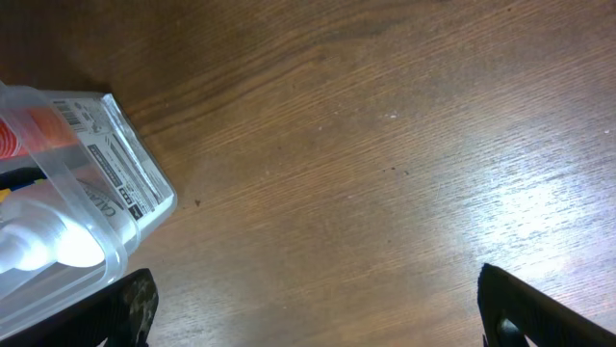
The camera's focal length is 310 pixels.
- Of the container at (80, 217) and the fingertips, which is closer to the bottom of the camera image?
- The fingertips
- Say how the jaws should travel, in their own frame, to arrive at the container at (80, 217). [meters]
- Left 0.123 metres, down 0.021 metres and forward 0.070 metres
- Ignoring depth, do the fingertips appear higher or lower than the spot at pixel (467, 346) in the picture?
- Higher
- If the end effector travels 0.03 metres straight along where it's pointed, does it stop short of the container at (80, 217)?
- Yes
